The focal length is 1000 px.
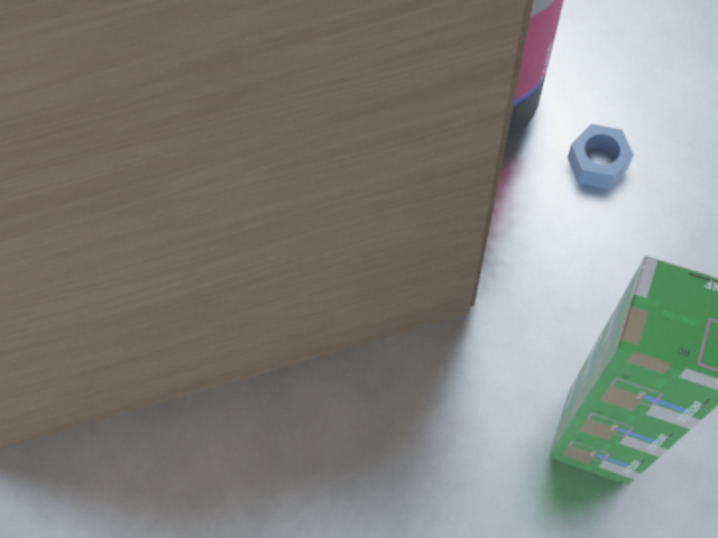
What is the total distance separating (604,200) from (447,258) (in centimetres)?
15.5

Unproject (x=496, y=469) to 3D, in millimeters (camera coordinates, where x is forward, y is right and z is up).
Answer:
(540, 74, -108)

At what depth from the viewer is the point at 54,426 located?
54.6 centimetres

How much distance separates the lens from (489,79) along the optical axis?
0.349 meters

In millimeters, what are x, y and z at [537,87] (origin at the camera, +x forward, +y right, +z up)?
(588, 104, 106)

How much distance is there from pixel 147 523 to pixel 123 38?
0.334 meters

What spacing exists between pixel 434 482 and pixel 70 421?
20.2 cm

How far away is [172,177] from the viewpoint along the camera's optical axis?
0.347 m

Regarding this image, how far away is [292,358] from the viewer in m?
0.557

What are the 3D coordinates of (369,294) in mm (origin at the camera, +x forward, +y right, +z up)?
(502, 5, -13)

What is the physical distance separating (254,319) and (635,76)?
30.3cm

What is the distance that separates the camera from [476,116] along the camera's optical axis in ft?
1.214

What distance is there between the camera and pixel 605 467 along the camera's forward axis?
1.703ft

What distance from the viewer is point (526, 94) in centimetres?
57.9

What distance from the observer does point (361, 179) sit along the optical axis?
389mm

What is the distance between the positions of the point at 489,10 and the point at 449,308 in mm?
266

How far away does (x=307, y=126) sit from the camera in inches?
13.48

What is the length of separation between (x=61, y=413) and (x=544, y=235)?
29.2 centimetres
